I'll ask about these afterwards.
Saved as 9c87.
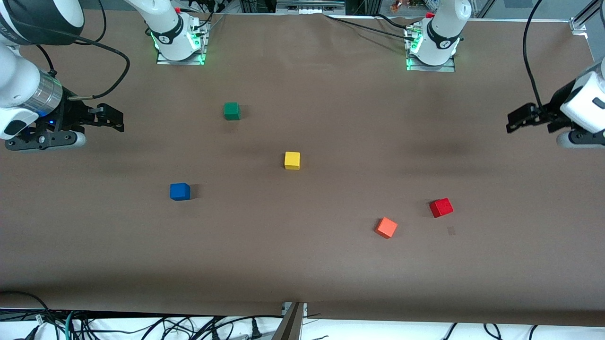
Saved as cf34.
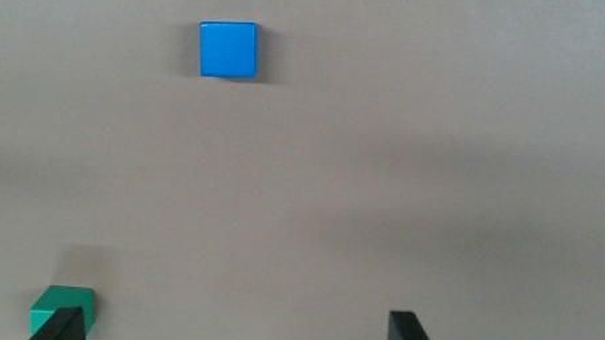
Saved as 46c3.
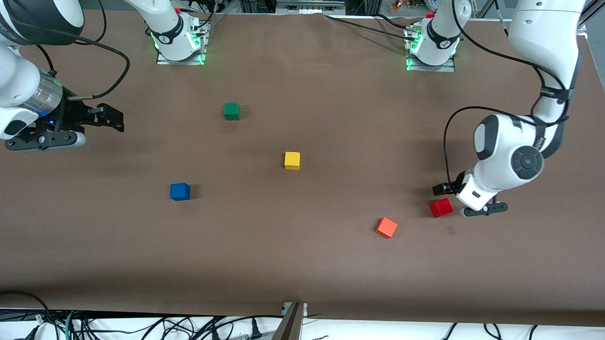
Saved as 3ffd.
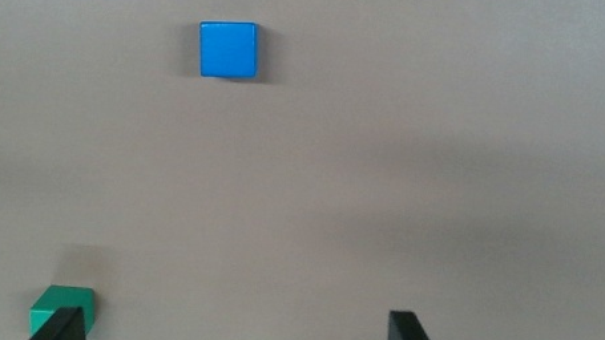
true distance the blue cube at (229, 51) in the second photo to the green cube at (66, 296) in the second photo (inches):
13.0
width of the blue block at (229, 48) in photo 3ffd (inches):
2.1
